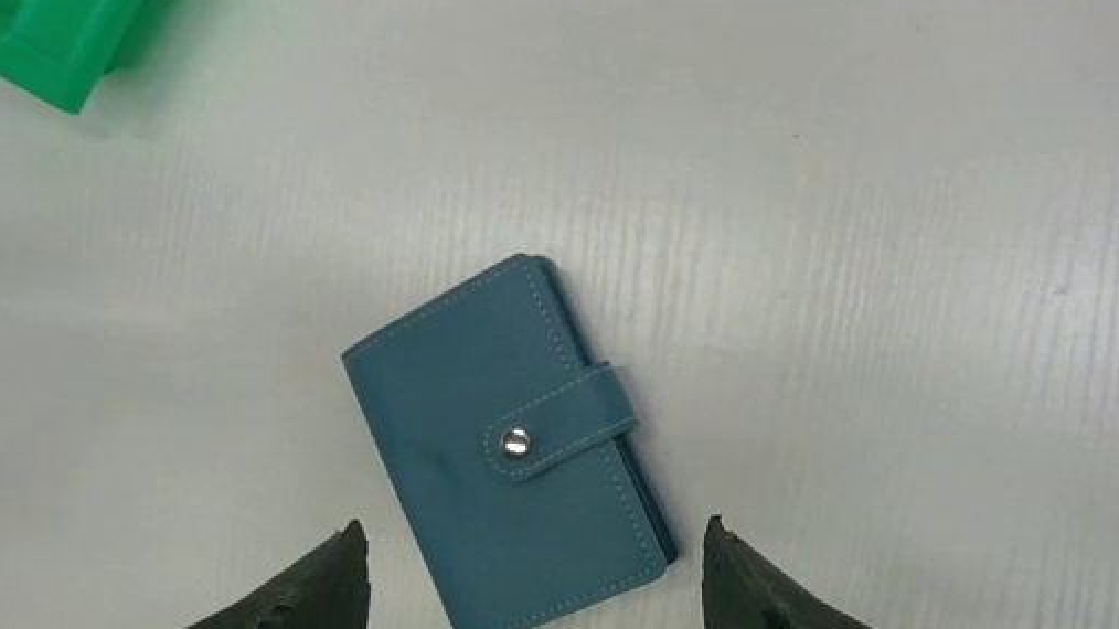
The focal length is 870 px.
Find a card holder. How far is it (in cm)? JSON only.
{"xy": [497, 418], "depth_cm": 26.5}
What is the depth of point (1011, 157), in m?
0.229
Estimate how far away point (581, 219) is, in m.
0.270
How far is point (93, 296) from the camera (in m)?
0.337
